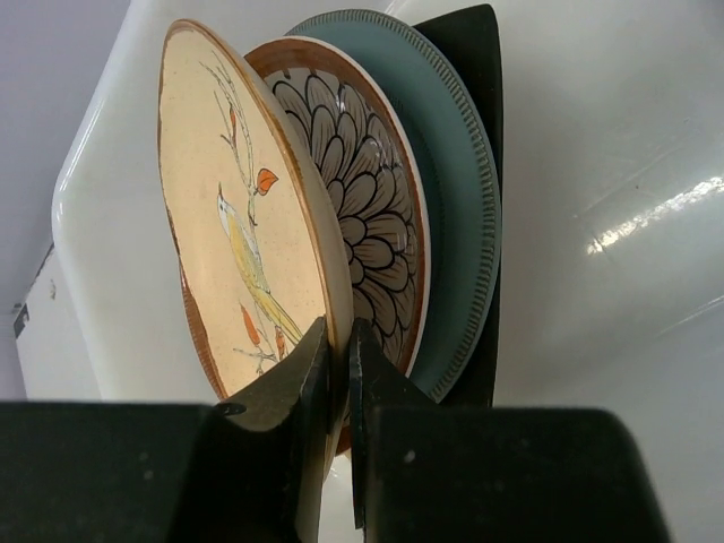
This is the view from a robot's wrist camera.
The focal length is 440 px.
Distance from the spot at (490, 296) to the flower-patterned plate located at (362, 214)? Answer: Approximately 5.6 centimeters.
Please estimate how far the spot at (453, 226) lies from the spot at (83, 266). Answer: Around 26.5 centimeters.
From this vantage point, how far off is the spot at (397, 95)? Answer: Around 17.5 centimeters.
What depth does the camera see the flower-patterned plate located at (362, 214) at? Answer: About 16.7 centimeters.
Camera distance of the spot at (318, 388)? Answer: The camera is 10.4 centimeters from the spot at (318, 388).
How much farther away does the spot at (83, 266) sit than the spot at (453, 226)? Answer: 13.6 centimeters.
